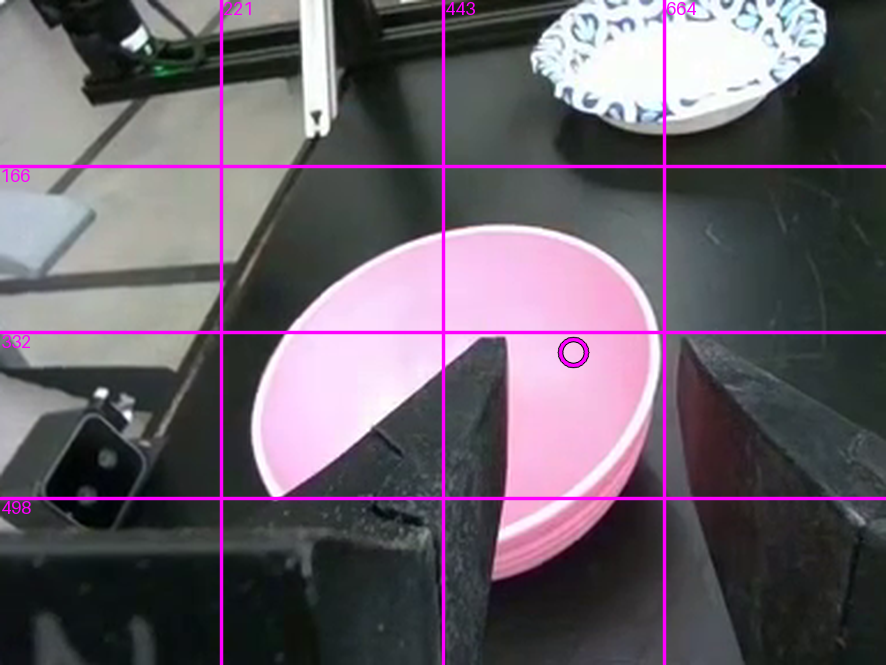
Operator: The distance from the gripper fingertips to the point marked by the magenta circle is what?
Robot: 8.3 in
